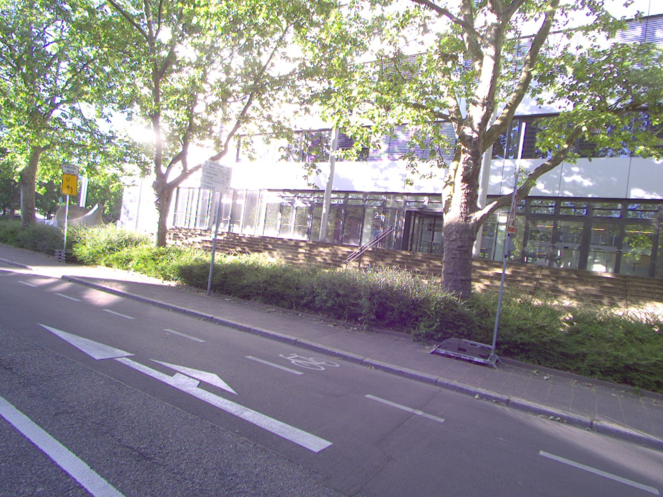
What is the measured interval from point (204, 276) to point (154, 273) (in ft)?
6.70

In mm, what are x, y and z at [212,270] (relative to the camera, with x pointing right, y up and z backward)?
(-3295, -579, -11285)

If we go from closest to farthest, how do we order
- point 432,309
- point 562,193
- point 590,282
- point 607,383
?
point 607,383
point 432,309
point 590,282
point 562,193

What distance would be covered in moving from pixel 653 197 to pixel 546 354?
13.9 meters

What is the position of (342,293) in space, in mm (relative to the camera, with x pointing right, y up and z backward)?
(255, -1007, -9388)

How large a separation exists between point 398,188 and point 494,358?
53.8 ft

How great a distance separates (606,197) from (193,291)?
17164 millimetres

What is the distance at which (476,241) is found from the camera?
29.3 ft

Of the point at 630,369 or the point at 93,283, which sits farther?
the point at 93,283

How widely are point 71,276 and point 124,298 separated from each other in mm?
3200

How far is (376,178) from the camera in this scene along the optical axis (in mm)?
23490

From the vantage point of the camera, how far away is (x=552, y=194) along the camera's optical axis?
18.7 metres

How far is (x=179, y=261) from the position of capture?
13.1 metres

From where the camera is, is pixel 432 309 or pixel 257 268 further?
pixel 257 268

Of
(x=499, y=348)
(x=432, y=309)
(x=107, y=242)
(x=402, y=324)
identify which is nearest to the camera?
(x=499, y=348)

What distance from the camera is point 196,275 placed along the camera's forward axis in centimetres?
1211

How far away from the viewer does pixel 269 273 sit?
11.4m

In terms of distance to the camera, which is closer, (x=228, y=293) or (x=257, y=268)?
(x=228, y=293)

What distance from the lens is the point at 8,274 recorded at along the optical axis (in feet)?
36.9

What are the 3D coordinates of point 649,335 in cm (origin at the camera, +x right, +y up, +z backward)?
(561, -148, -719)

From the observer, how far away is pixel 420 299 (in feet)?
27.7

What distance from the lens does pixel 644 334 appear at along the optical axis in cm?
724

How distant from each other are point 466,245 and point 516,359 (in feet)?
7.74
